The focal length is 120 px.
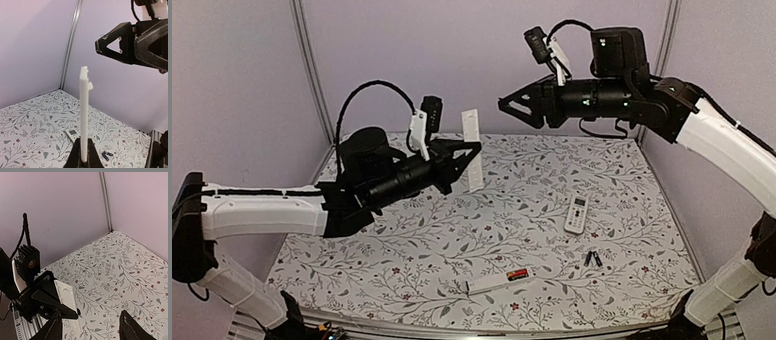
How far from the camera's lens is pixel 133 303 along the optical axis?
45.0 cm

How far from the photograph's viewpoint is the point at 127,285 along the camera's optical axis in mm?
524

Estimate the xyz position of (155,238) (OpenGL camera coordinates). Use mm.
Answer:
(390, 97, -567)

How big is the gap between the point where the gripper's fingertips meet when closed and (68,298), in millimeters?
67

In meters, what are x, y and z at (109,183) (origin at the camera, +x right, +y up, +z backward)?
(0.158, 0.469, -0.666)

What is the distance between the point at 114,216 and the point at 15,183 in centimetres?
67.6

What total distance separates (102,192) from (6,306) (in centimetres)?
96.2

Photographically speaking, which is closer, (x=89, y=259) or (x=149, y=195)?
(x=149, y=195)

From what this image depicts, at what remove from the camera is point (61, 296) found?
6.49 inches

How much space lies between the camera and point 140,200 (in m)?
0.534

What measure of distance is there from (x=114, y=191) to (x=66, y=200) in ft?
0.999

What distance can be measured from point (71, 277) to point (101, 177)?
2.138 ft

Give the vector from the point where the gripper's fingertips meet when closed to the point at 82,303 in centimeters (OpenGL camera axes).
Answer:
(-1.3, -16.4, -42.1)

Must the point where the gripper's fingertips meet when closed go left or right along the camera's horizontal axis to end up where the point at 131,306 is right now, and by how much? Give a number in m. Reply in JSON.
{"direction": "right", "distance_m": 0.190}

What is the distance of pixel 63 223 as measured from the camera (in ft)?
2.378

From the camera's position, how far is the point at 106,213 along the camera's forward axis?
0.837 meters

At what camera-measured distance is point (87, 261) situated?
2.311 ft

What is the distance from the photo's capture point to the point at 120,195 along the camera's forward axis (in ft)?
2.111

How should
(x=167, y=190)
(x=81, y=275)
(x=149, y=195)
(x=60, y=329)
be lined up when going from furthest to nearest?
(x=81, y=275) > (x=149, y=195) > (x=167, y=190) > (x=60, y=329)

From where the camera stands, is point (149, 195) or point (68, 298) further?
point (149, 195)

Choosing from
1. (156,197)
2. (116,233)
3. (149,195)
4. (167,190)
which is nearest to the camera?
(167,190)

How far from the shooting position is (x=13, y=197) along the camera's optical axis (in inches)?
19.64

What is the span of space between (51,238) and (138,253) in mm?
542

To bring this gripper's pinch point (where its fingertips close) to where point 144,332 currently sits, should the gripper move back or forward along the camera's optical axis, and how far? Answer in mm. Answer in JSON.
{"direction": "back", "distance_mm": 39}

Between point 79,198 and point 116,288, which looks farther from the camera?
point 79,198

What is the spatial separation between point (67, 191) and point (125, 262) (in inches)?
20.69

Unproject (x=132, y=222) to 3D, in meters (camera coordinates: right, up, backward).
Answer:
(0.299, 0.209, -0.684)
